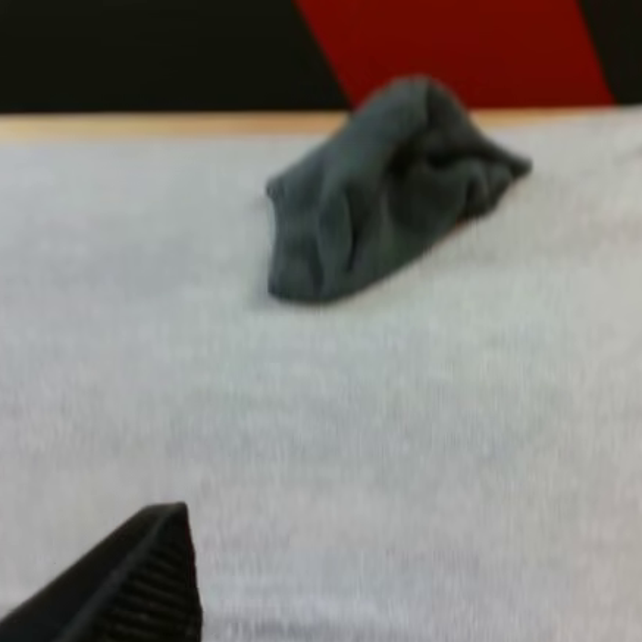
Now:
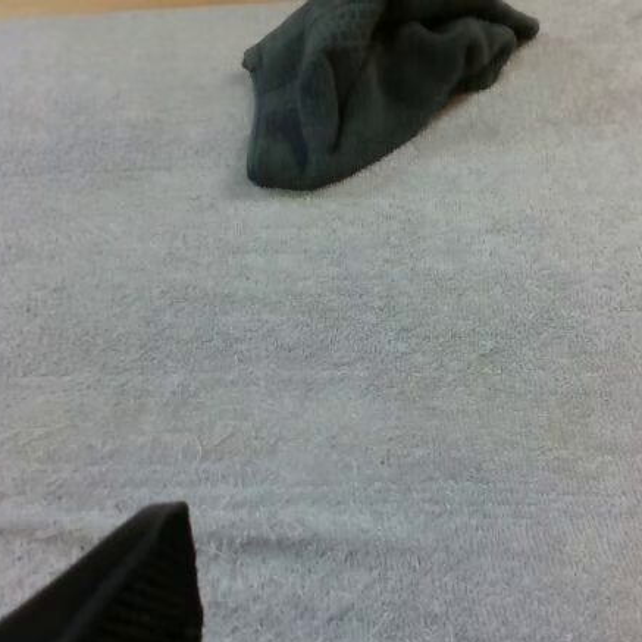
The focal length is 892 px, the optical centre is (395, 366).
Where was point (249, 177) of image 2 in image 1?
[269, 291]
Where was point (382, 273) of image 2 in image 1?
[389, 382]
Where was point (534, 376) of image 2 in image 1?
[527, 479]
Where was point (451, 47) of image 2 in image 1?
[454, 183]
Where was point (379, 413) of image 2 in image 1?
[385, 510]
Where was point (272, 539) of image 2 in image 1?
[284, 625]
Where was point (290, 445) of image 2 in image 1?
[302, 538]
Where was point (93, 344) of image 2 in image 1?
[122, 441]
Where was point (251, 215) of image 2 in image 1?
[270, 325]
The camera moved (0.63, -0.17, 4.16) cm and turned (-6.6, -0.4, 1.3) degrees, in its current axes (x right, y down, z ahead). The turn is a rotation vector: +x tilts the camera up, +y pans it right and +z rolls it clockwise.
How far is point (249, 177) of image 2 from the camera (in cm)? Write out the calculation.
Match in image 1: (269, 291)
Lens distortion: small
Without the rotation = (269, 291) rotated by (6.6, 0.4, -1.3) degrees = (270, 189)
Shift in x = 270 - 249 = 21 px
Pixels from centre = 270 - 395 = -125 px
Depth = (focal length · move right - pixels from centre · move ahead) / shift = (892 · 0.63 - (-125) · 4.16) / 21 = (561.96 - (-520)) / 21 = 1081.96 / 21 = 51.5 cm
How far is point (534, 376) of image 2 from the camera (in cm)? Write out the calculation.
Match in image 1: (527, 479)
Lens distortion: small
Without the rotation = (527, 479) rotated by (6.6, 0.4, -1.3) degrees = (534, 373)
Shift in y = 373 - 376 = -3 px, too small to triangulate
Estimated depth ≈ 40.7 cm
